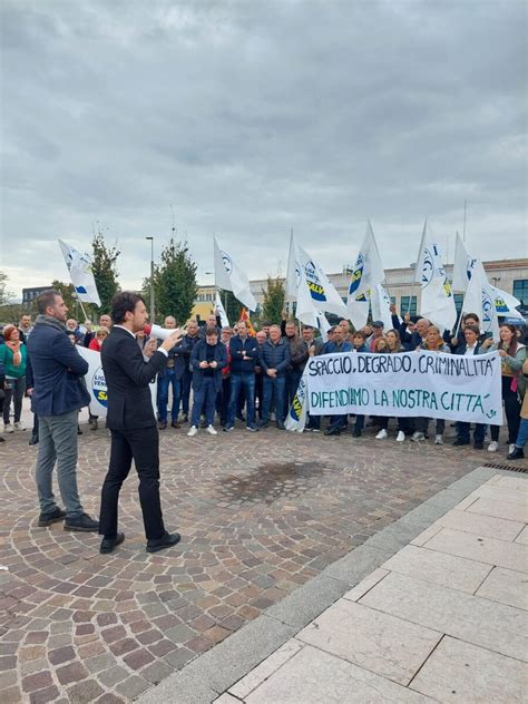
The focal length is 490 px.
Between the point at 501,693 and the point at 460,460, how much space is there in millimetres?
4894

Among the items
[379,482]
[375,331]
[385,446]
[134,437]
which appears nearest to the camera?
[134,437]

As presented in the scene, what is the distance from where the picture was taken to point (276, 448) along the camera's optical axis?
778 centimetres

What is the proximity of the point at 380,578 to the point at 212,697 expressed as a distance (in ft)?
5.30

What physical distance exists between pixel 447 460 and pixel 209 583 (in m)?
4.61

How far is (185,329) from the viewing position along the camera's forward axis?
387 inches

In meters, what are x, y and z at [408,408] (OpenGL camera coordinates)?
(2.49, -0.97, -8.38)

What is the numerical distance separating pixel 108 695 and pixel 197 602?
0.93 m

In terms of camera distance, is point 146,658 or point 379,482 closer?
point 146,658

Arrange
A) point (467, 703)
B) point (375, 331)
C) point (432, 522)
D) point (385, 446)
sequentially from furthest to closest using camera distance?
point (375, 331), point (385, 446), point (432, 522), point (467, 703)

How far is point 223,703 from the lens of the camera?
2369mm

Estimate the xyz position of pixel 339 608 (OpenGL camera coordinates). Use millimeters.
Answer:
(494, -1688, -3195)

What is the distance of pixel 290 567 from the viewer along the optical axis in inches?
150

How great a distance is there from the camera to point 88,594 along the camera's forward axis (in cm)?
342

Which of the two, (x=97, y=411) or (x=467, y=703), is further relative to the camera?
(x=97, y=411)

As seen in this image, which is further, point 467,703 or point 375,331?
point 375,331

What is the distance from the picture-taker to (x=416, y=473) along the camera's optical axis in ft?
20.8

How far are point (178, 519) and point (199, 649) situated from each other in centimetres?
201

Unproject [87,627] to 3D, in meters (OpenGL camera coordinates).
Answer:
(-1.10, -1.71, -3.02)

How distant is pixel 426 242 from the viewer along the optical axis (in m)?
10.9

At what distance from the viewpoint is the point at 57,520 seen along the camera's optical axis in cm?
471

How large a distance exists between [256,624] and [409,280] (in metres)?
63.1

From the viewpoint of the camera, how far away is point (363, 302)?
1133 centimetres
